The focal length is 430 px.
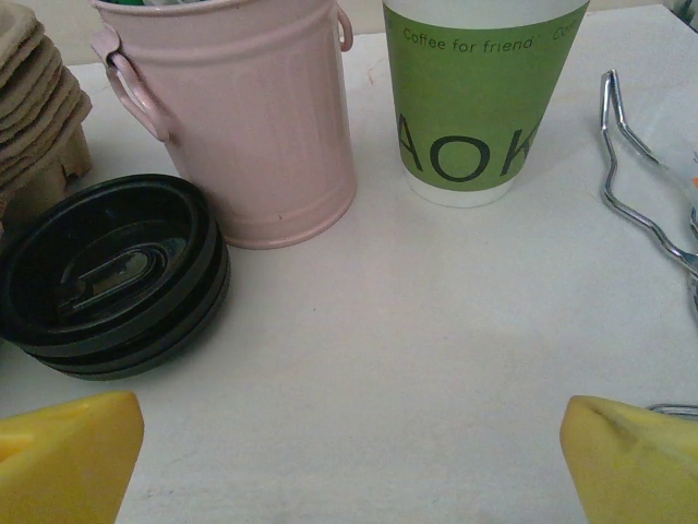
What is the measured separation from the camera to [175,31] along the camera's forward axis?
0.450 ft

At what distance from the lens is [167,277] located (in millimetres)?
156

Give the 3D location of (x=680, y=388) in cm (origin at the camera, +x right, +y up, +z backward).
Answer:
(12.2, -4.6, -15.6)

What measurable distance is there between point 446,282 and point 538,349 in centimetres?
4.8

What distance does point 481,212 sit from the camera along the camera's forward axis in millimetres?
221

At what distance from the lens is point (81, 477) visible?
0.075 meters

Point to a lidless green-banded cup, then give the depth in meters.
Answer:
(474, 104), 0.172 meters

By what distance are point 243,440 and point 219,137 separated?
11.7cm

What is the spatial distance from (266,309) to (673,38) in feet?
1.163

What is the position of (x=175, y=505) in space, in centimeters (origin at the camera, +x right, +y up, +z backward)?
(-6.0, -8.5, -14.7)

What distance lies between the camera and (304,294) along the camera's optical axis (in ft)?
0.653

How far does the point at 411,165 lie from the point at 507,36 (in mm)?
80

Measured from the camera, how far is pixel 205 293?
0.553 ft

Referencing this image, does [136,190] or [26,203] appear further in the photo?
[26,203]

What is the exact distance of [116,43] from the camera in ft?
0.489

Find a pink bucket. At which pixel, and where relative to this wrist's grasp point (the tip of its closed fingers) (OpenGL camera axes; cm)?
[245, 120], offset (-4.0, 8.8, -7.0)

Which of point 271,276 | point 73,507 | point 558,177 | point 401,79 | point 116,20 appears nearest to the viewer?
point 73,507

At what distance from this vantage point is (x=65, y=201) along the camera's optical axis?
19.2 cm

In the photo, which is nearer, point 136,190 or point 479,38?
point 479,38

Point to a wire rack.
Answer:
(634, 214)
